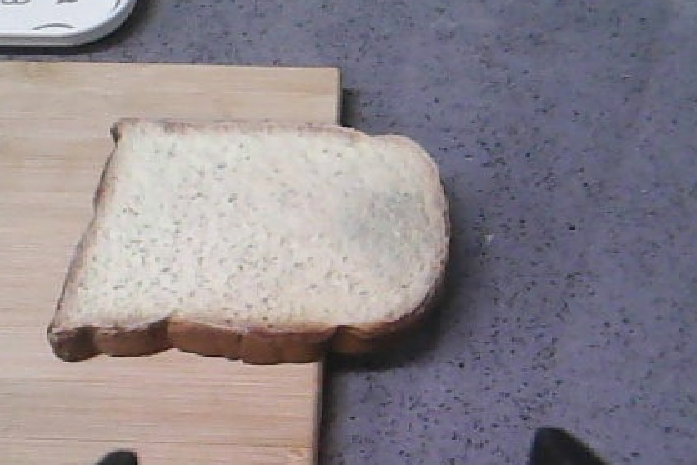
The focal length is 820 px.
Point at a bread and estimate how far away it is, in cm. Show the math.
Pixel: (259, 242)
Opposite edges: (82, 239), (447, 245)
Size in pixels = sqrt((447 - 82)**2 + (245 - 239)**2) = 365 px
Real size ~ 13.6 cm
Depth = focal length * real size / size in pixels = 820 * 13.6 / 365 = 30.6 cm
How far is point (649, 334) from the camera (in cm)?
31.4
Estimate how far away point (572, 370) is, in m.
0.306
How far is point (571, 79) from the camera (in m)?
0.407
